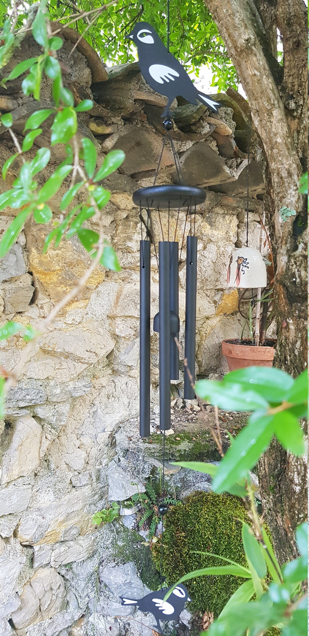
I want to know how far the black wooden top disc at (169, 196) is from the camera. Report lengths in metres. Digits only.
0.706
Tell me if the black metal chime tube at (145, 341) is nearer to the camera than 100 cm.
Yes.
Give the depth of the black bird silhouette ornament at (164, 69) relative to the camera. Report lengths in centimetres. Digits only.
68.1
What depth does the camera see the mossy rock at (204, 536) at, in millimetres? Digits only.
1005
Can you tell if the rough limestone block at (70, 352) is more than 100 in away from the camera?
No.
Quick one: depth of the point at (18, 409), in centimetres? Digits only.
103.9
